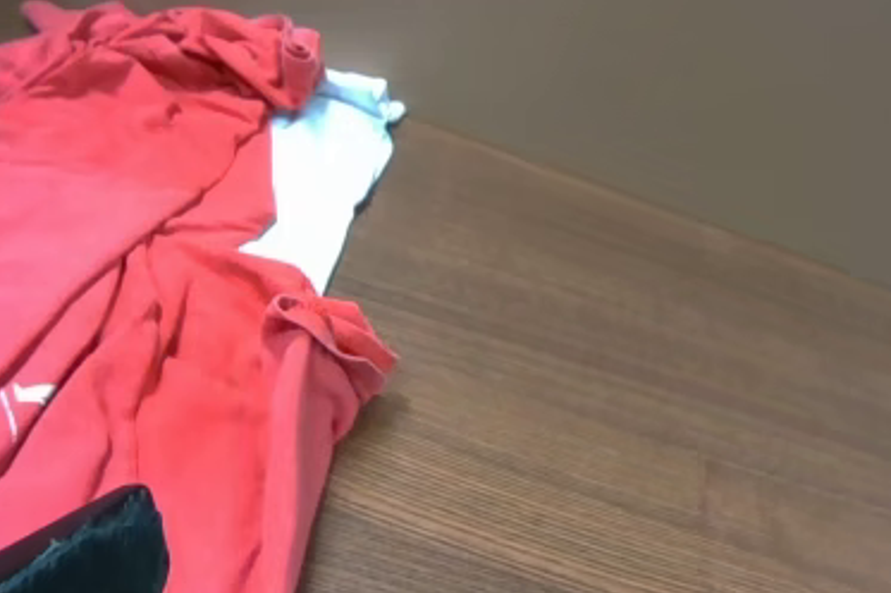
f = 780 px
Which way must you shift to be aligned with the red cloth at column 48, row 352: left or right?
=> Should be left.
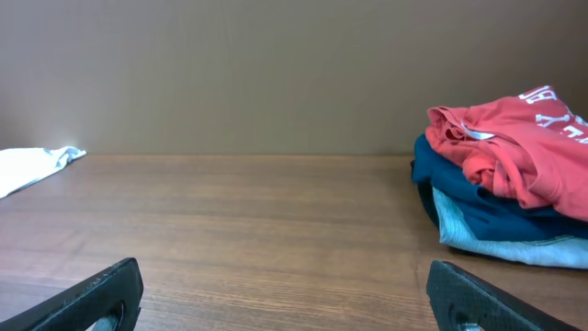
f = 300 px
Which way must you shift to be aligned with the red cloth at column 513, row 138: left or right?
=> Should be right.
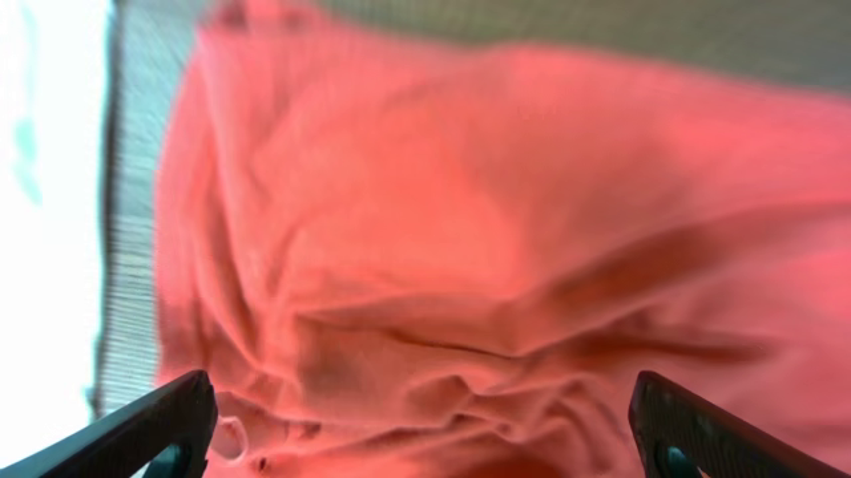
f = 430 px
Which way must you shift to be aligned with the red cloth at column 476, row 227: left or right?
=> Should be right.
